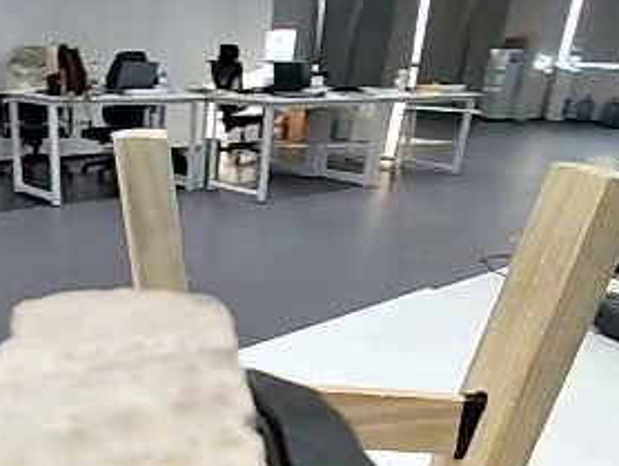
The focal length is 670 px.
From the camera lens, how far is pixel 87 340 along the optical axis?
73 millimetres

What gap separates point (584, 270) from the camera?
0.225 metres

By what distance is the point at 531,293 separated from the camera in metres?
0.236

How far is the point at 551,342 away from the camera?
23.0cm

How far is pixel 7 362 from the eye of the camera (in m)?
0.069

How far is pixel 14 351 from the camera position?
0.071 metres

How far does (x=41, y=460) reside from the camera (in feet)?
0.182

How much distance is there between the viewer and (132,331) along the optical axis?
0.248 ft

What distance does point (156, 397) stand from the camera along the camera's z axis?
6.4 centimetres
